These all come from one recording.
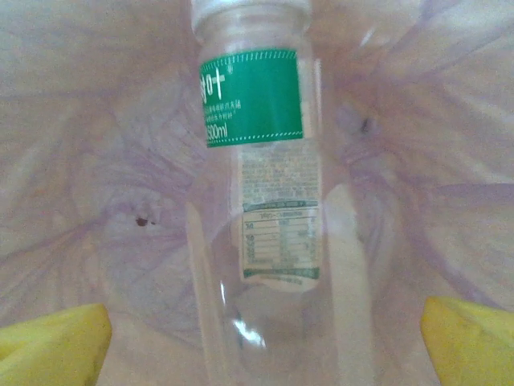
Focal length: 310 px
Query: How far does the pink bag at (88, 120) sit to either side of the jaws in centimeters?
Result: left by 11.5
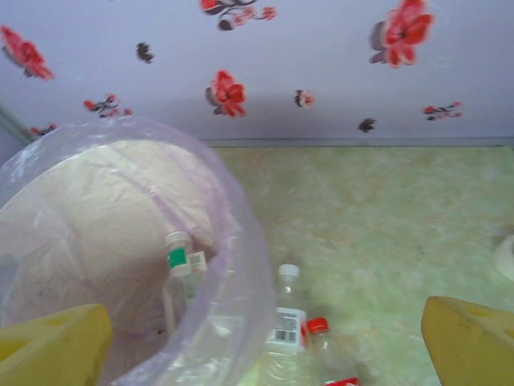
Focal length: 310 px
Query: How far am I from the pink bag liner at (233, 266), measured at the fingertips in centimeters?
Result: 13.5
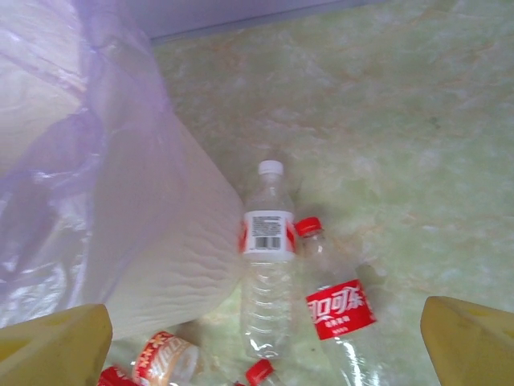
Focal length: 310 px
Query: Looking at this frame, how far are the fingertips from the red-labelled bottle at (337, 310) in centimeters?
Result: 24.1
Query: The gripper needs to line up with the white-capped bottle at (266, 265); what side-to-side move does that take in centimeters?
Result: right by 0.7
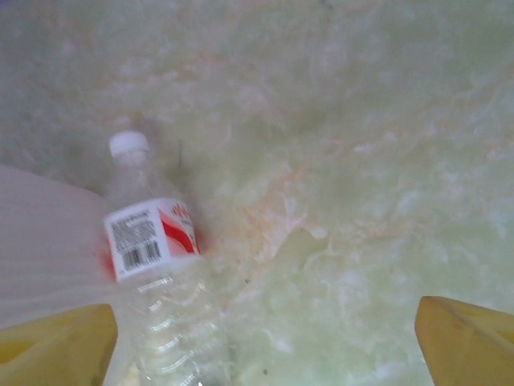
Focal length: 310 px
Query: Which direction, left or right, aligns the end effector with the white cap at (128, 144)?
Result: left
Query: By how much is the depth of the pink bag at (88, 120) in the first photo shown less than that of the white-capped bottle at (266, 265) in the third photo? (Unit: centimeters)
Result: 15.9
